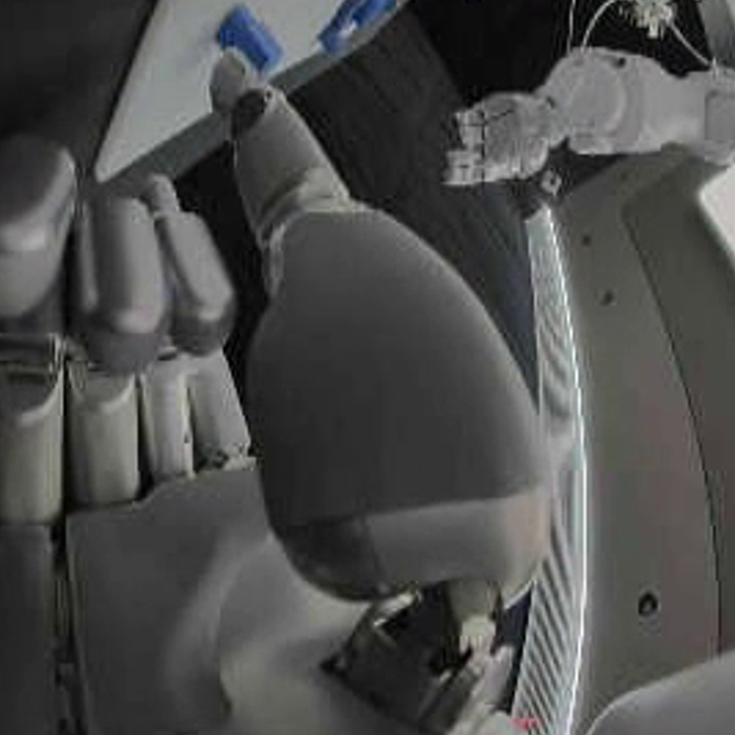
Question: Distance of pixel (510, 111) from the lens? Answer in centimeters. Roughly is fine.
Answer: Around 42 centimeters

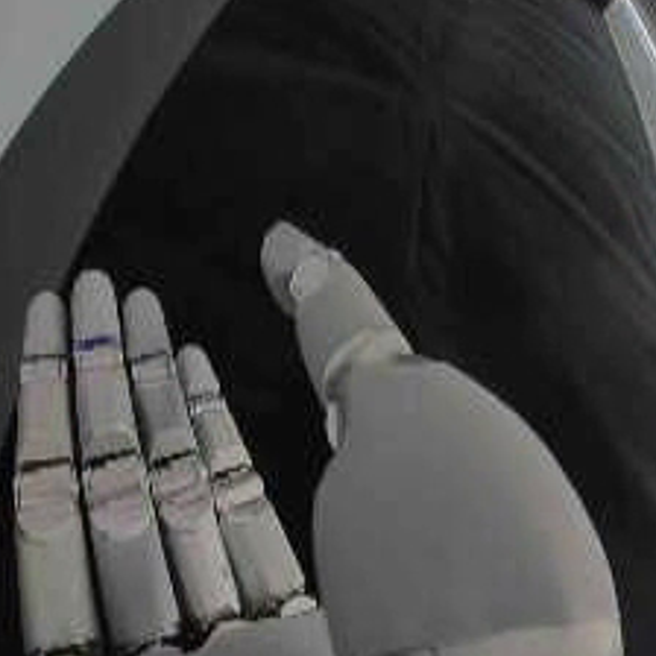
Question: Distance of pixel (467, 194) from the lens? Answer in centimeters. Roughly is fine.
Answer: Around 91 centimeters

